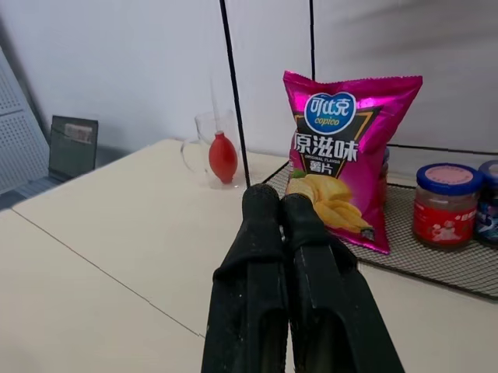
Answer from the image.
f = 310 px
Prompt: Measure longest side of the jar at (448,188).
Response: I'd say 0.092 metres.

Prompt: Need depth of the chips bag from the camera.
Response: 0.306 metres from the camera.

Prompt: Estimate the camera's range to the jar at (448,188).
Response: Roughly 0.299 metres.

